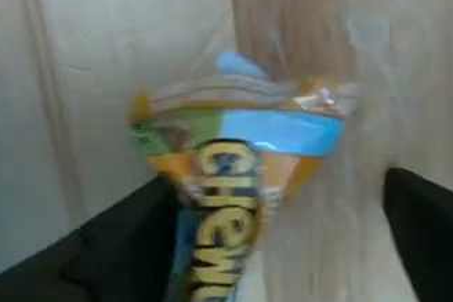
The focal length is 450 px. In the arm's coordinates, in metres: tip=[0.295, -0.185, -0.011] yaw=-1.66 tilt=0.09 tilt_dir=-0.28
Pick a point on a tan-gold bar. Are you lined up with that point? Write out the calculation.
Tan-gold bar: at (228, 152)
Where the gripper would land: (280, 184)
Error right in the image ≈ -0.011 m
Error up in the image ≈ 0.016 m
Image right, in the arm's axes = (cos(yaw), sin(yaw)) = (cos(-1.66), sin(-1.66)) = (-0.089, -0.996)
Image up, in the arm's axes = (-sin(yaw), cos(yaw)) = (0.996, -0.089)
Move = error right × image right + error up × image up = -0.011 × (-0.089, -0.996) + 0.016 × (0.996, -0.089) = (0.017, 0.010) m
Target = tip + move = (0.295, -0.185) + (0.017, 0.010) = (0.312, -0.175) m
Length of the move = √(0.017² + 0.010²) = 0.01972 m
Lined up (within 0.02 m)? 0.01972 < 0.02, so yes
